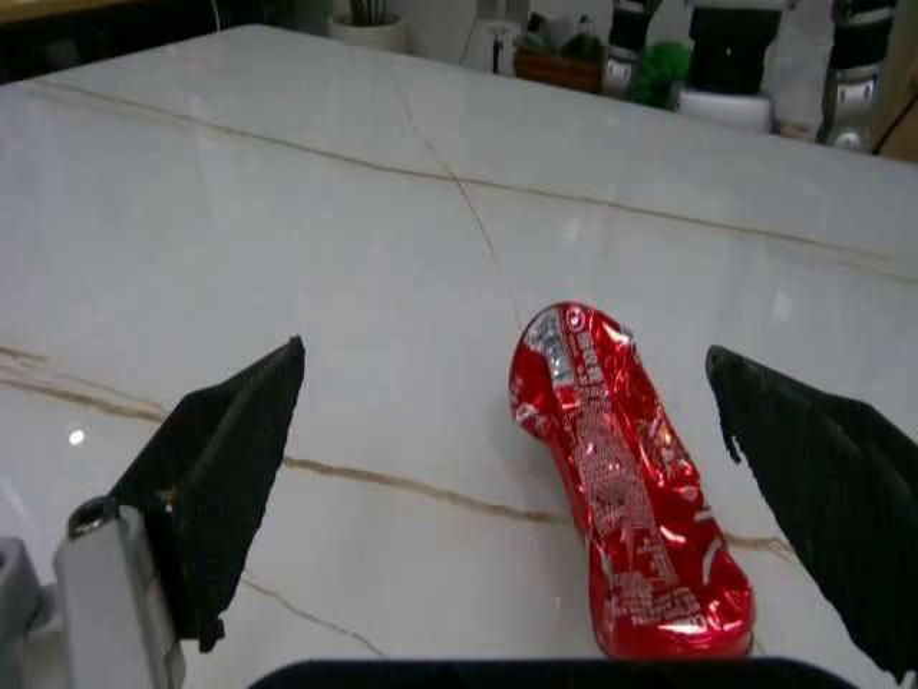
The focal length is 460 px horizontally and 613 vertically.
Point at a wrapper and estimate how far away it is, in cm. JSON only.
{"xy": [670, 596], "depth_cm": 14.2}
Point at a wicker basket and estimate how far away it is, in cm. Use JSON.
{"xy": [534, 65], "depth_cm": 181.9}
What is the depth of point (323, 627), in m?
0.17
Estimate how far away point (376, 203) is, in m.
0.39
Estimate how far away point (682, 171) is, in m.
0.43
